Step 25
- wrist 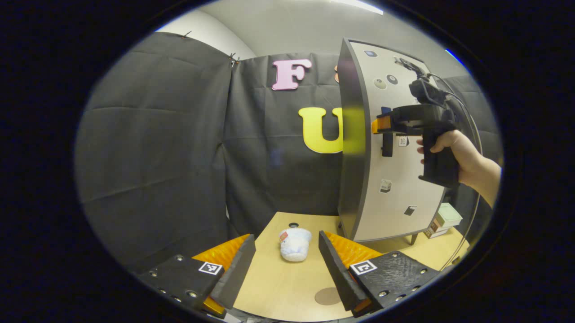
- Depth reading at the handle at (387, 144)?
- About 30.5 centimeters
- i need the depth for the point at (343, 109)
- About 62.1 centimeters
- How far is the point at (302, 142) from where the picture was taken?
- About 84.2 centimeters
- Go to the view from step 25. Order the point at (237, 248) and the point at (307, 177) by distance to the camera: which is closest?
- The point at (237, 248)
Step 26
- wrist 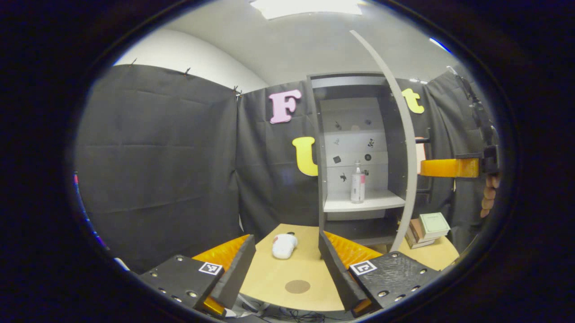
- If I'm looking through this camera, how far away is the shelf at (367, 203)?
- About 54.2 centimeters
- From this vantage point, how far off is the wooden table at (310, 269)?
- About 51.8 centimeters
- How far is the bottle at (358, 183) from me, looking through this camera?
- About 55.9 centimeters
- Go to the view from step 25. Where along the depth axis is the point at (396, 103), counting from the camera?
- About 29.8 centimeters
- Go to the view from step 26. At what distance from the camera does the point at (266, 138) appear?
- About 114.7 centimeters
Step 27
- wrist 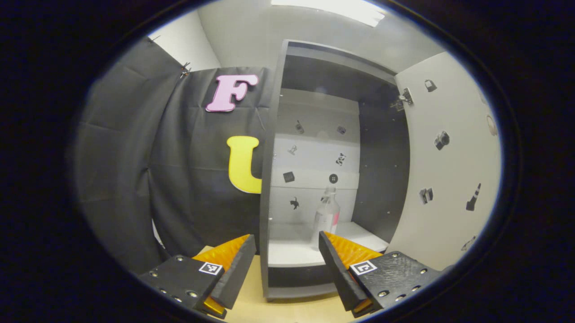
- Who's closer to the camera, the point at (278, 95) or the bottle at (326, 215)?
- The point at (278, 95)
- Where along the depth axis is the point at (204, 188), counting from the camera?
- About 64.4 centimeters
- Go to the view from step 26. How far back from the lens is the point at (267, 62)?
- About 217.0 centimeters
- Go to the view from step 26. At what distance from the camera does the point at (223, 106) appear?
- About 117.3 centimeters
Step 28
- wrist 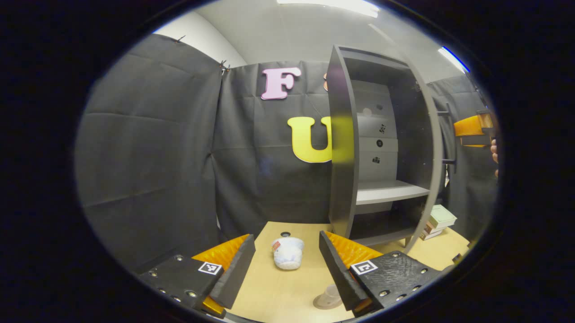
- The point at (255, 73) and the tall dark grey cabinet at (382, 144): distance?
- About 106.4 centimeters
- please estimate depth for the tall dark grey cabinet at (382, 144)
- About 64.4 centimeters
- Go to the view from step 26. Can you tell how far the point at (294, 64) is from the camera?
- About 224.9 centimeters
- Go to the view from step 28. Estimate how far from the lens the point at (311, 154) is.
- About 83.1 centimeters
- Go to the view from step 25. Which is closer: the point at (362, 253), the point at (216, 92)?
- The point at (362, 253)
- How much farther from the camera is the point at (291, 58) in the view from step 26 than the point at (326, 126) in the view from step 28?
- 121.5 centimeters
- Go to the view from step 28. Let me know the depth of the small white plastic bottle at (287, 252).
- About 45.3 centimeters
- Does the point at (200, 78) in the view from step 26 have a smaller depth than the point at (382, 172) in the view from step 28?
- No
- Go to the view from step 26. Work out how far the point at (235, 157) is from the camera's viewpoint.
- About 121.5 centimeters
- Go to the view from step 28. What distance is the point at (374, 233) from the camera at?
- About 45.3 centimeters
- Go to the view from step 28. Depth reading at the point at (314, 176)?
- About 83.5 centimeters
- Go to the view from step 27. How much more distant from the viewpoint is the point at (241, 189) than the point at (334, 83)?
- About 20.7 centimeters
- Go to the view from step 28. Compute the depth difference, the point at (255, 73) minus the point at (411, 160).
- About 41.4 centimeters
